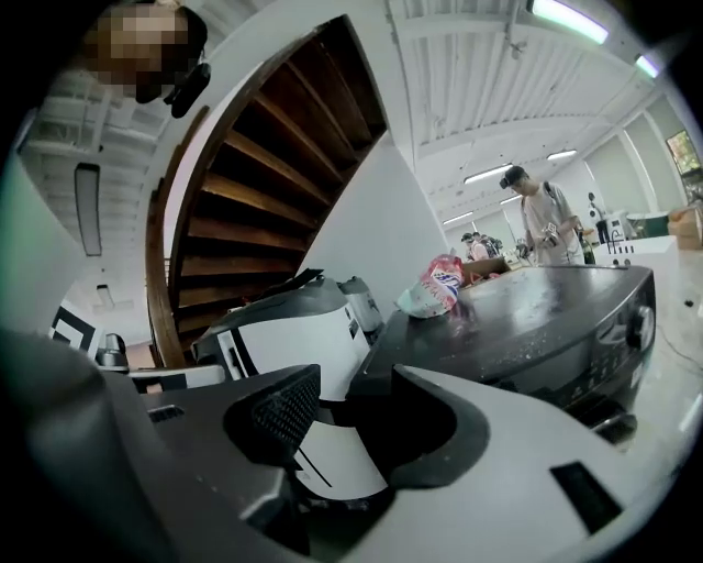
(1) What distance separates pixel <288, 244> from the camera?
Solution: roughly 156.9 centimetres
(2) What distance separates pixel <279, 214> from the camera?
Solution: roughly 123.7 centimetres
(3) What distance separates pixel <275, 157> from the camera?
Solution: roughly 95.3 centimetres
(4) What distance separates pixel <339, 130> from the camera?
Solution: roughly 112.0 centimetres
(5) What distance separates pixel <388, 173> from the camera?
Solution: roughly 154.8 centimetres
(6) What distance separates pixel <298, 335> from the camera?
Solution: roughly 44.2 centimetres
